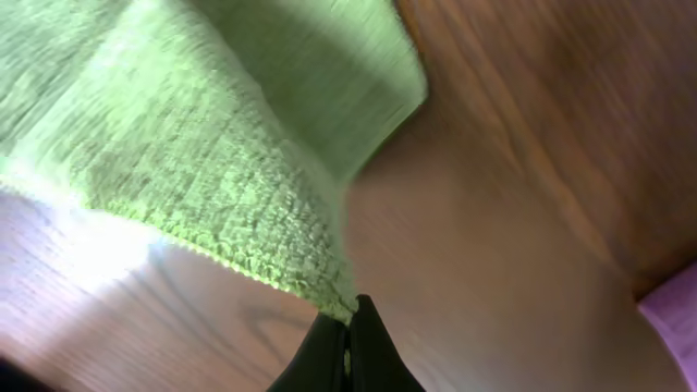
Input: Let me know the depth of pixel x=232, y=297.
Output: 0.272m
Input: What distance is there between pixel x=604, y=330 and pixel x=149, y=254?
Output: 0.384m
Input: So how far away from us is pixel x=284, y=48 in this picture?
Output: 0.225m
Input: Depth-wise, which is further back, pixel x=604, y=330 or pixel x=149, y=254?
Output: pixel x=604, y=330
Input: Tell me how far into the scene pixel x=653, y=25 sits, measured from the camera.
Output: 0.242m
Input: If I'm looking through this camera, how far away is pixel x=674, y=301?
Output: 0.284m
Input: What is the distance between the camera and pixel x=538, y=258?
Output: 0.284m
